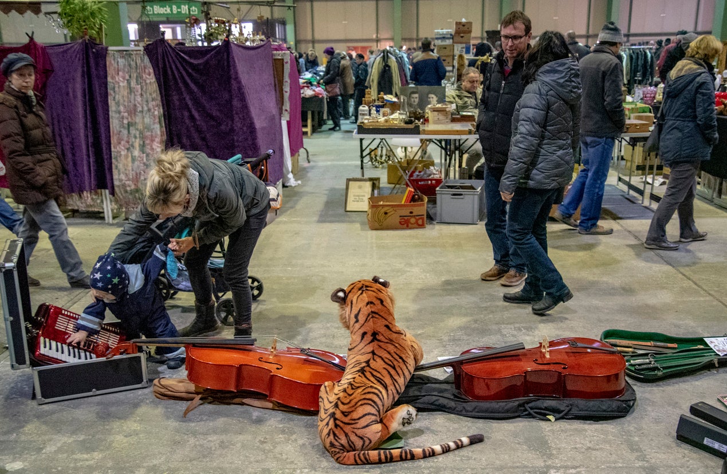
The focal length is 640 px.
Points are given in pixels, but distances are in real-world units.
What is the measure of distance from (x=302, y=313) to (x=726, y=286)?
311 cm

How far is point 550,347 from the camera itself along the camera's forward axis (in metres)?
3.29

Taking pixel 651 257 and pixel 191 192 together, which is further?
pixel 651 257

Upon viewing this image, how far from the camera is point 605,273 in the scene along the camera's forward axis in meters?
5.02

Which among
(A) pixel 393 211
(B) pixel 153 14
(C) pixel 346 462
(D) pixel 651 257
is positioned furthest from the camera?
(B) pixel 153 14

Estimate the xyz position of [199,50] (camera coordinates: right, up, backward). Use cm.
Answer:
(-165, 187, -637)

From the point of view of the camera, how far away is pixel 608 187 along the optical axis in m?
8.16

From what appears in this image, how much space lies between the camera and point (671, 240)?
19.1 feet

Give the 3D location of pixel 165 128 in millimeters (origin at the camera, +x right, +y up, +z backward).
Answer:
(-2053, 1122, -6582)

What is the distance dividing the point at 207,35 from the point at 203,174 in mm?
4630

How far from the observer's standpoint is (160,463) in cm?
277

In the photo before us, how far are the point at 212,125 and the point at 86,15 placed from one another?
5.58 feet

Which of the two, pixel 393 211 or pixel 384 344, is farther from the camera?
pixel 393 211

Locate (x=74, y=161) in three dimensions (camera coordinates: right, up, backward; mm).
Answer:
(-3007, 782, -6617)

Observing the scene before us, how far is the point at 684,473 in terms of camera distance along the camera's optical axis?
262 centimetres

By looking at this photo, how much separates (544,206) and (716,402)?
1582 millimetres

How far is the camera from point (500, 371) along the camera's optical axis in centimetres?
308

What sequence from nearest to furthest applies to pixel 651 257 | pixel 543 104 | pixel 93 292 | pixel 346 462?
pixel 346 462 → pixel 93 292 → pixel 543 104 → pixel 651 257

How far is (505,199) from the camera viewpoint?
4047 millimetres

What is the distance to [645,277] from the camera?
16.2 feet

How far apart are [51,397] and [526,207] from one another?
2.95 meters

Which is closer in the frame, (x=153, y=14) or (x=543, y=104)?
(x=543, y=104)

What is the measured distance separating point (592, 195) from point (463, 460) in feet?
12.7
